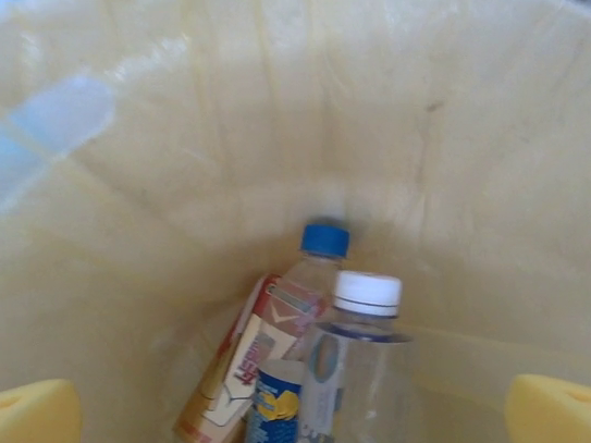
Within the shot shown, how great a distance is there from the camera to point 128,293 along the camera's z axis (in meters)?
0.24

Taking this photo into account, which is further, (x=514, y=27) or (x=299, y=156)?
(x=299, y=156)

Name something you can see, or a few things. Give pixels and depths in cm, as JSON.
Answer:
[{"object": "white-capped bottle", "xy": [359, 379], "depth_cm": 20.1}]

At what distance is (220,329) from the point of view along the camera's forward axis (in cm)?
34.9

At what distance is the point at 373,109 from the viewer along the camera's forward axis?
19.2 centimetres

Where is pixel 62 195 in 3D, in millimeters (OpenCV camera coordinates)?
(-96, -11, 173)

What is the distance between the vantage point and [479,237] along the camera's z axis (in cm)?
21.5

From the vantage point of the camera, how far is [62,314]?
0.20 meters

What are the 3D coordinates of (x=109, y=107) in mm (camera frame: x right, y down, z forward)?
(-72, -44, 165)

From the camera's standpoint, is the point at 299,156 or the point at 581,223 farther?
the point at 299,156

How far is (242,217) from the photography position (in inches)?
10.26

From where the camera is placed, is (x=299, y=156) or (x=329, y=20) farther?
(x=299, y=156)

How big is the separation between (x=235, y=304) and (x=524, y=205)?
23.5cm

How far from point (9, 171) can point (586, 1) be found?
0.32 metres

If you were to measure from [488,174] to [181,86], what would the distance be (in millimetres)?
137

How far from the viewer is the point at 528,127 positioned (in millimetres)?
165

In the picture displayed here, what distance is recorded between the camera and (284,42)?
168 mm

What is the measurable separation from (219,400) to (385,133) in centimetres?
21.2
